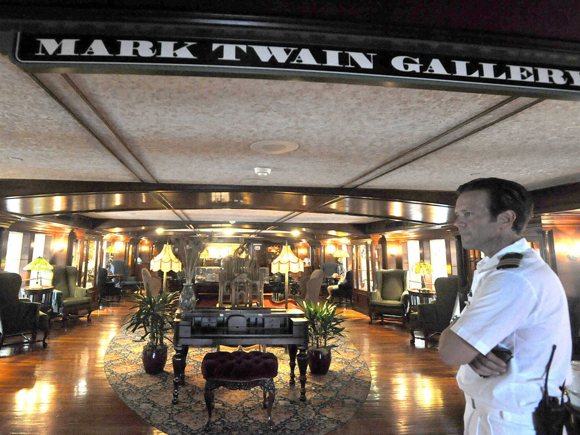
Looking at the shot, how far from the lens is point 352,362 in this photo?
17.1ft

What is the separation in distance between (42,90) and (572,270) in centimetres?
596

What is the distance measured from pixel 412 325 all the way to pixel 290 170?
4.76 m

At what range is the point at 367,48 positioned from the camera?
109 centimetres

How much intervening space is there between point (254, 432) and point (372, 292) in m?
5.50

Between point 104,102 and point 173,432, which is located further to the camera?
point 173,432

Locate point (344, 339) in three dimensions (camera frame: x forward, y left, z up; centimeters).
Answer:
(659, -106, -238)

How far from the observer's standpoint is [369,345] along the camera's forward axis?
20.4ft

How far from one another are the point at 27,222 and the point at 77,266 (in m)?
2.31

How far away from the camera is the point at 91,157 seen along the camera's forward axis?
109 inches

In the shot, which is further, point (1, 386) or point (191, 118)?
point (1, 386)

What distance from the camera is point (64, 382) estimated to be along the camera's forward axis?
422 centimetres

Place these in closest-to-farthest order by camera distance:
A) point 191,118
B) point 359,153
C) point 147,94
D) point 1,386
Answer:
1. point 147,94
2. point 191,118
3. point 359,153
4. point 1,386

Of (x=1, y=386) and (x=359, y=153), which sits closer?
(x=359, y=153)

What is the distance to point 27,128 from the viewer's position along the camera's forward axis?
6.82 feet

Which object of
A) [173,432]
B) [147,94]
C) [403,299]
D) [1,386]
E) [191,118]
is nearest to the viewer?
[147,94]

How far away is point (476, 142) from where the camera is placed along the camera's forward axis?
226 centimetres

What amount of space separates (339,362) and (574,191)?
375cm

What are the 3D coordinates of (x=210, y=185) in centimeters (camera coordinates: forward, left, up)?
(396, 94, 37)

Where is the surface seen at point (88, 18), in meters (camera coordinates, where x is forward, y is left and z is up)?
(1.00, 0.60, 0.59)

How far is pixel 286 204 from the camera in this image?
4.81 m

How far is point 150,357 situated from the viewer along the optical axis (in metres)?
4.59

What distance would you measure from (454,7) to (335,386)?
14.1 feet
